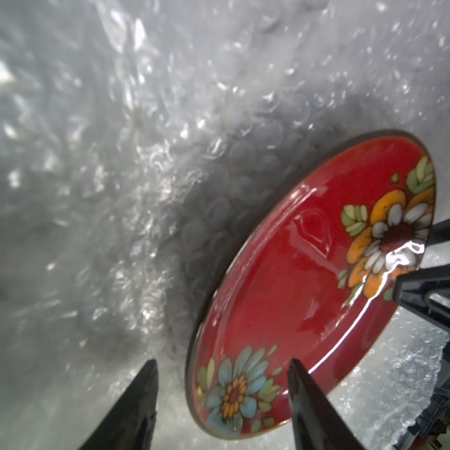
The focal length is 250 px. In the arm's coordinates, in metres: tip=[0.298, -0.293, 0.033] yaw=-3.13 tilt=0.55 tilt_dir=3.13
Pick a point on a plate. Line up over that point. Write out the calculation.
Plate: at (220, 362)
Going straight down, the gripper lands at: (208, 355)
Gap right in the image ~ 0.008 m
Gap up in the image ~ -0.011 m
Image right, in the arm's axes = (cos(yaw), sin(yaw)) = (cos(-3.13), sin(-3.13)) = (-1.000, -0.012)
Image up, in the arm's axes = (-sin(yaw), cos(yaw)) = (0.012, -1.000)
Move = gap right * image right + gap up * image up = 0.008 * (-1.000, -0.012) + (-0.011) * (0.012, -1.000) = (-0.008, 0.011) m
Goal = tip + move = (0.298, -0.293) + (-0.008, 0.011) = (0.290, -0.282) m
Length of the move = sqrt((-0.008)**2 + 0.011**2) = 0.014 m
Lined up before moving (within 0.02 m)? 0.014 < 0.02, so yes
